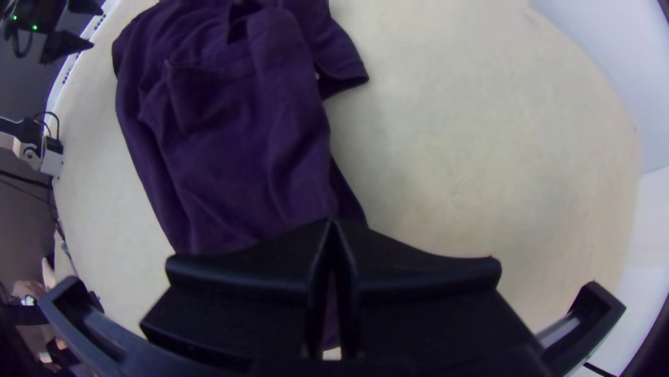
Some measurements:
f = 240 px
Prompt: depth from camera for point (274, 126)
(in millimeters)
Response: ~156 mm

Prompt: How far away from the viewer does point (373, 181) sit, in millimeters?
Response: ~172 mm

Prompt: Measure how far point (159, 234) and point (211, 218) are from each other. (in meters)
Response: ~0.095 m

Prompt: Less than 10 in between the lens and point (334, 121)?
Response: Yes

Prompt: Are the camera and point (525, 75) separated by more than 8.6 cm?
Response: Yes

